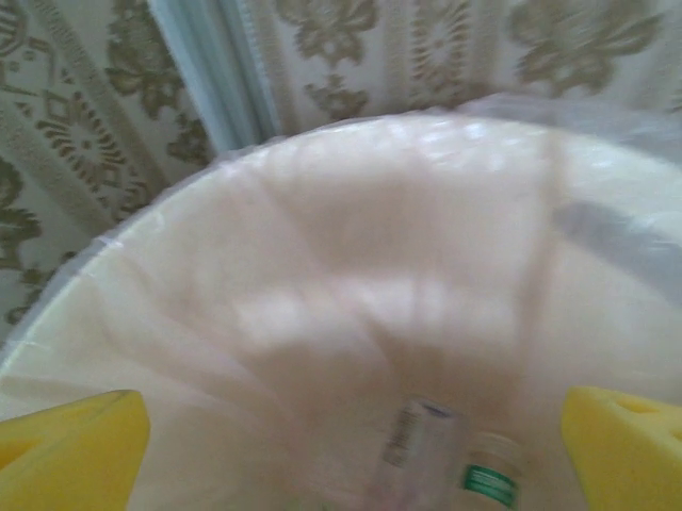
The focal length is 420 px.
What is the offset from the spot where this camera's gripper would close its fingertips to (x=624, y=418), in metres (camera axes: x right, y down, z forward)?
(0.048, -0.005, -0.021)

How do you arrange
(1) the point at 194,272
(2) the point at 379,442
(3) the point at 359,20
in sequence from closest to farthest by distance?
(1) the point at 194,272
(3) the point at 359,20
(2) the point at 379,442

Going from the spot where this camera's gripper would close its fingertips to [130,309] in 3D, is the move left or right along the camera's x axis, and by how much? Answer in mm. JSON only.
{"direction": "left", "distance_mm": 83}

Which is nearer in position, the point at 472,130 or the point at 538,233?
the point at 472,130

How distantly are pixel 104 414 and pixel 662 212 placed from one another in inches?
7.13

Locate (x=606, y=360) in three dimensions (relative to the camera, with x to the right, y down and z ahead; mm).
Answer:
(128, 51, 200)

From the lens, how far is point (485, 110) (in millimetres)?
168

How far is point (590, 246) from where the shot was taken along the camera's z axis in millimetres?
179

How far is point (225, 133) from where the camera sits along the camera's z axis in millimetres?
324

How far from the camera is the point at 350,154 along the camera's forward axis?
0.179 m

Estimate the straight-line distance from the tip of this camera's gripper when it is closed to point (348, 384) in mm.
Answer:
230

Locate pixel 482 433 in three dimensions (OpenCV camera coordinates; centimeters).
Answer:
(10.8, 14.0, 32.4)

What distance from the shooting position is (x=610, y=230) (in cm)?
16.8

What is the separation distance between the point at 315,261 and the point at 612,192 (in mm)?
139

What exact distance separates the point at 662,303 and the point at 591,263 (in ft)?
0.098

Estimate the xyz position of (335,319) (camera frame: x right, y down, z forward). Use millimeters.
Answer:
(-6, 41, 266)

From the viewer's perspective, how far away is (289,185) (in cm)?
18.4

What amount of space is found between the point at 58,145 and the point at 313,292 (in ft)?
0.513

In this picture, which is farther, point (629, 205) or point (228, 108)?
point (228, 108)

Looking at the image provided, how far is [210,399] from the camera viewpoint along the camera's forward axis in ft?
0.705

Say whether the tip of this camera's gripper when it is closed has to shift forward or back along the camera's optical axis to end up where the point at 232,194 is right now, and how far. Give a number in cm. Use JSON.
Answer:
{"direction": "forward", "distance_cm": 7.9}

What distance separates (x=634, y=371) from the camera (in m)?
0.190

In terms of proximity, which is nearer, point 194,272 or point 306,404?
point 194,272

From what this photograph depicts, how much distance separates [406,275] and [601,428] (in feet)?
0.555

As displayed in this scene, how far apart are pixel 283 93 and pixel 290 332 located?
0.597 feet

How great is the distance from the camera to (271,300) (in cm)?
22.6

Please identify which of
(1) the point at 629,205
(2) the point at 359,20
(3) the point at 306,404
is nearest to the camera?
(1) the point at 629,205
